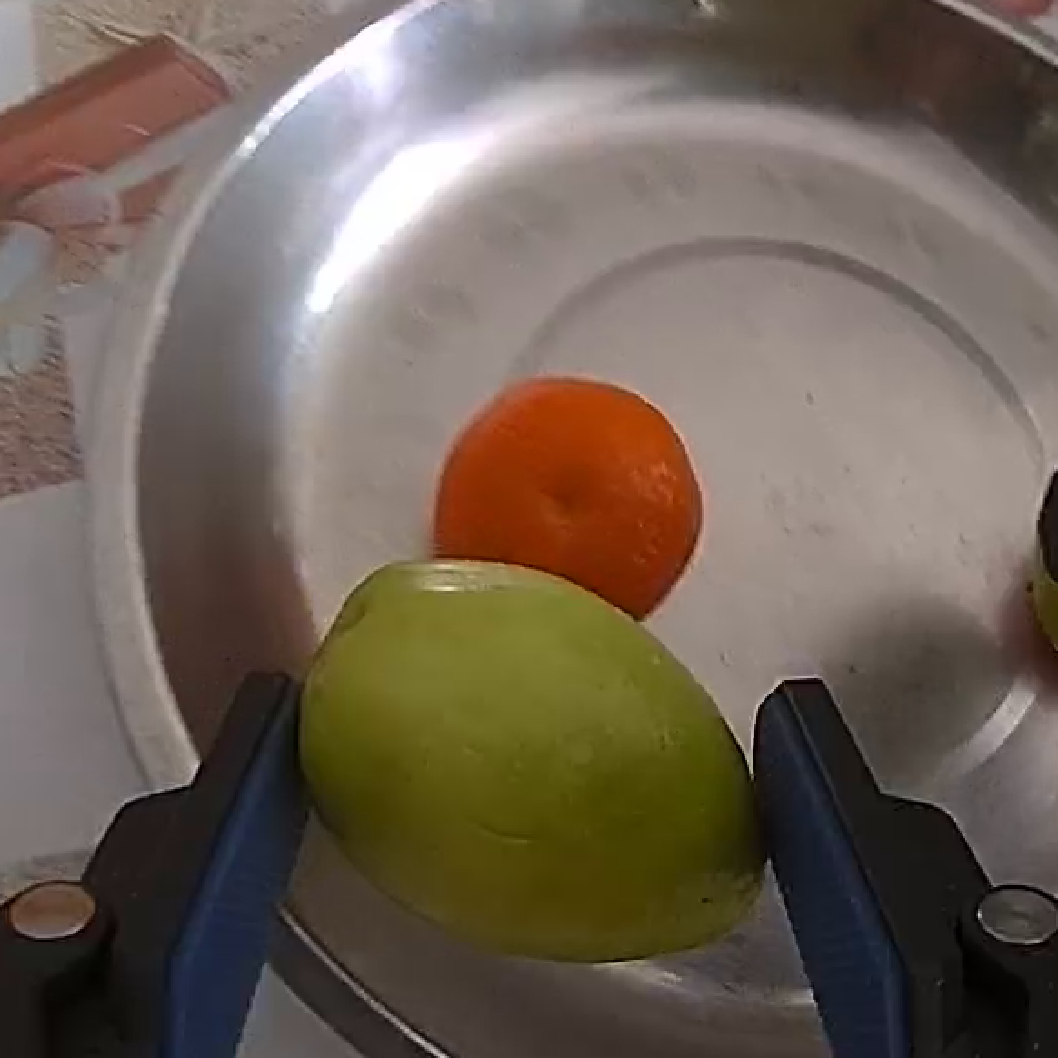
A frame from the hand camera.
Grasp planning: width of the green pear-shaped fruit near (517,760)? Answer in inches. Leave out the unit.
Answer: 1.7
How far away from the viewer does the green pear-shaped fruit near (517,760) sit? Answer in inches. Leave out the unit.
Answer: 3.9
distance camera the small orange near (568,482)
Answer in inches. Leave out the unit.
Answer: 6.2
